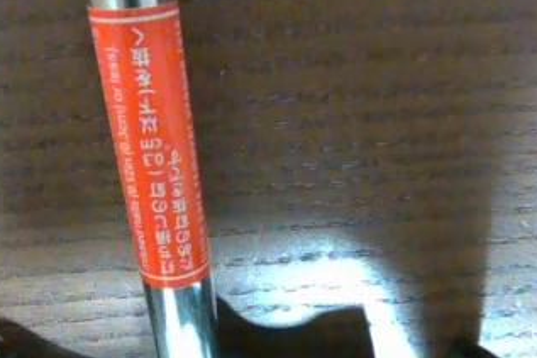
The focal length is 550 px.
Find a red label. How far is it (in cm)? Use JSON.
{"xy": [136, 33], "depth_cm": 6.2}
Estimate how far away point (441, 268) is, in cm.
8.5
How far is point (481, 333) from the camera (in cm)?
9.1
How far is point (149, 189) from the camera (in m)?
0.069
